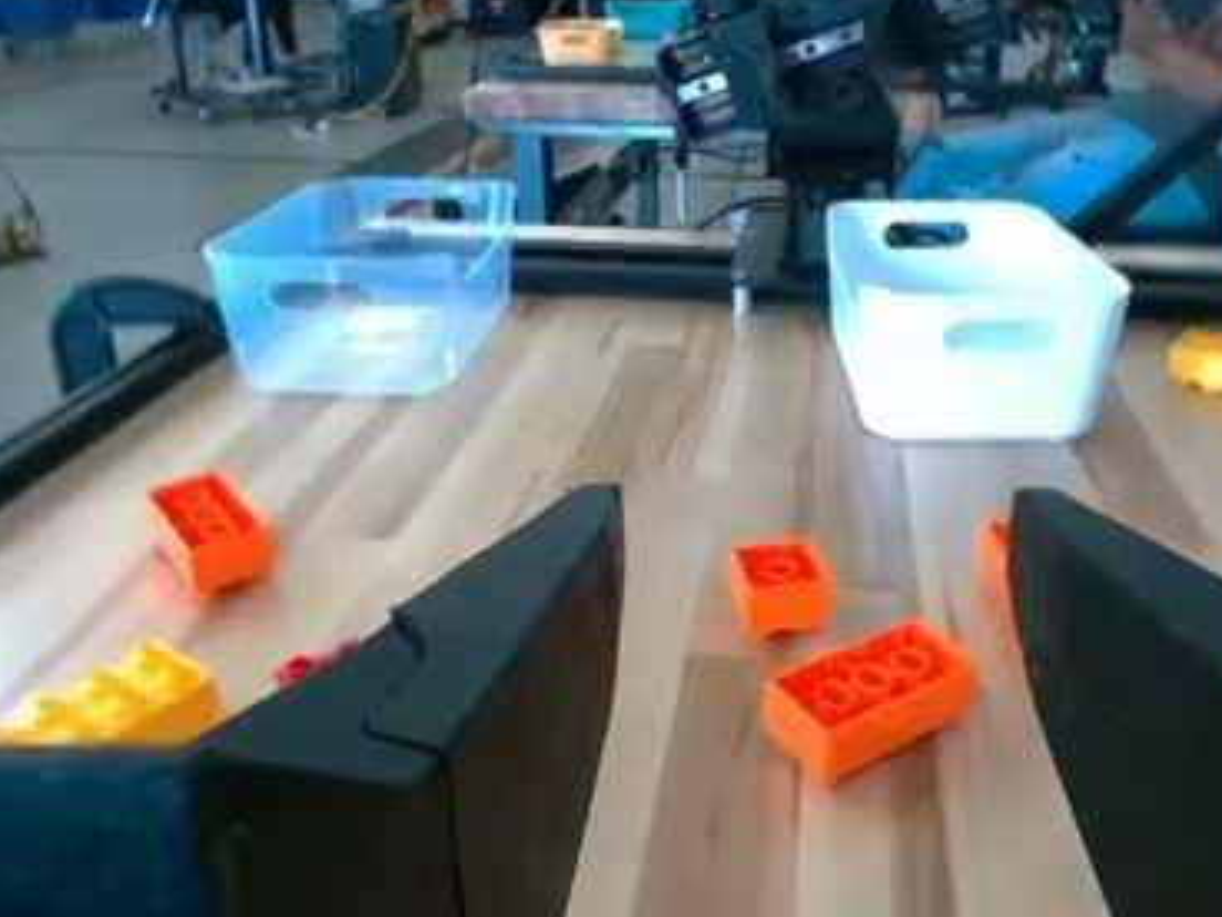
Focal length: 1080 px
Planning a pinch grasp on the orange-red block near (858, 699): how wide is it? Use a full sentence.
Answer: The breadth of the orange-red block near (858, 699) is about 1.4 inches.
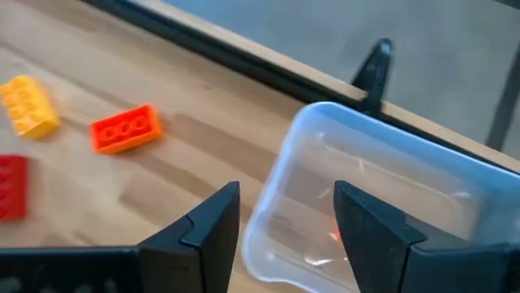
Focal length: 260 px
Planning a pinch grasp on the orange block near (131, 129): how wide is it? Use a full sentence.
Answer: The breadth of the orange block near (131, 129) is about 1.4 inches.
